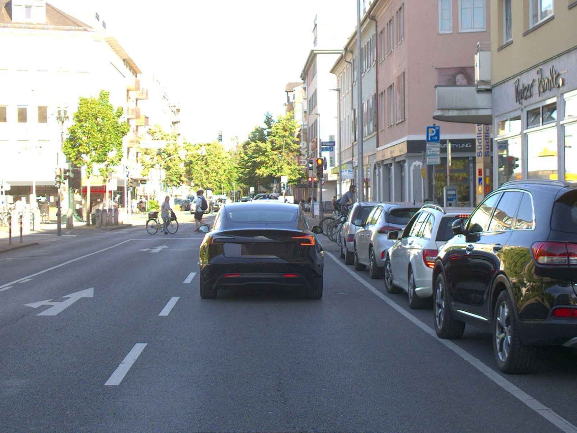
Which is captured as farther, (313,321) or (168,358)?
(313,321)

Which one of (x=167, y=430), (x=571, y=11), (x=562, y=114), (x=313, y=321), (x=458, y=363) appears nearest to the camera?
(x=167, y=430)

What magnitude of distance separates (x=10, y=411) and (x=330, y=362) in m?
3.65

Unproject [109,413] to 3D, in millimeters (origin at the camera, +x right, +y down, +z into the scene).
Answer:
(-1266, 1385, 8738)

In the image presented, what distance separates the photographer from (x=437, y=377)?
10.8 metres

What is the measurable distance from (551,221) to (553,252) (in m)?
0.32

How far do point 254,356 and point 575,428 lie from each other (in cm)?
431

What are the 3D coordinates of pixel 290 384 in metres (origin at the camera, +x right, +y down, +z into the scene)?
(0.01, 1.37, 10.21)

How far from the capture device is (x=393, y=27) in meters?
63.2

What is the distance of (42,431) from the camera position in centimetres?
807

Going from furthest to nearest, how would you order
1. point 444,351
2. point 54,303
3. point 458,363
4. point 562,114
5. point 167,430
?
point 562,114 → point 54,303 → point 444,351 → point 458,363 → point 167,430

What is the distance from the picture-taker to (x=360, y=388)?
393 inches

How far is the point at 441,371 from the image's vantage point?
1113 centimetres

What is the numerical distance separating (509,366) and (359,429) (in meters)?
3.02

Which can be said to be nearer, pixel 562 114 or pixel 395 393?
pixel 395 393

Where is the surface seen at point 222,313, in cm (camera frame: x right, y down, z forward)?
(-88, 129, 1644)

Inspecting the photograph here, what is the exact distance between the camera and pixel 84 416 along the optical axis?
8.67 meters

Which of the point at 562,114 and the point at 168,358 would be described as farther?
the point at 562,114

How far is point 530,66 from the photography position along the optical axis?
30.7 m

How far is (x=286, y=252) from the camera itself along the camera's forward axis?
17.5 meters

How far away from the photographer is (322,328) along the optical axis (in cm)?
1489

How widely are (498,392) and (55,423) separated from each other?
11.7 feet

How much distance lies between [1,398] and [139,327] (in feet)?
17.7
